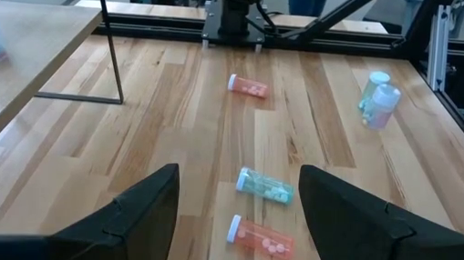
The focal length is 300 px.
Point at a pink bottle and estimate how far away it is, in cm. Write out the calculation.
Pixel: (259, 238)
Edges: (229, 227), (293, 247)
Apparent size = sqrt((293 - 229)^2 + (247 - 227)^2) = 67 px
True size: about 6.7 cm
Distance from the camera = focal length * true size / apparent size = 300 * 6.7 / 67 = 30.0 cm
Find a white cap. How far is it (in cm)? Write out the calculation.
Pixel: (386, 94)
Edges: (376, 90), (398, 101)
Apparent size = sqrt((398 - 376)^2 + (101 - 90)^2) = 25 px
True size: about 3.1 cm
Distance from the camera = focal length * true size / apparent size = 300 * 3.1 / 25 = 37.2 cm
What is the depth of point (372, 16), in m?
1.57
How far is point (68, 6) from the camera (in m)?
0.35
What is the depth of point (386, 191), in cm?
35.0
